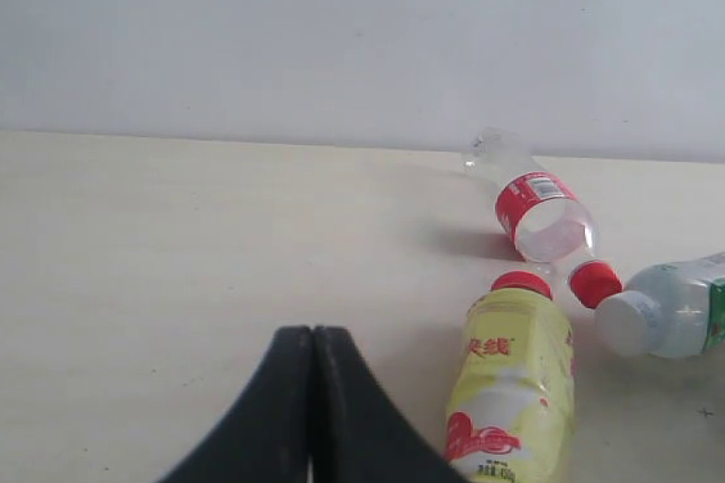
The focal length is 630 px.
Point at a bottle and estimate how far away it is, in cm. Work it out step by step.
Pixel: (509, 412)
Opposite edges: (447, 407), (573, 406)
Size in the image = sqrt((573 - 447)^2 + (407 - 406)^2) = 126 px
Real size: about 6.4 cm
Distance = focal length * real size / size in the image = 630 * 6.4 / 126 = 32.0 cm
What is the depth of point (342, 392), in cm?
9.0
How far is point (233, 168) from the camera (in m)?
0.630
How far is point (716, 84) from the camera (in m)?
0.730
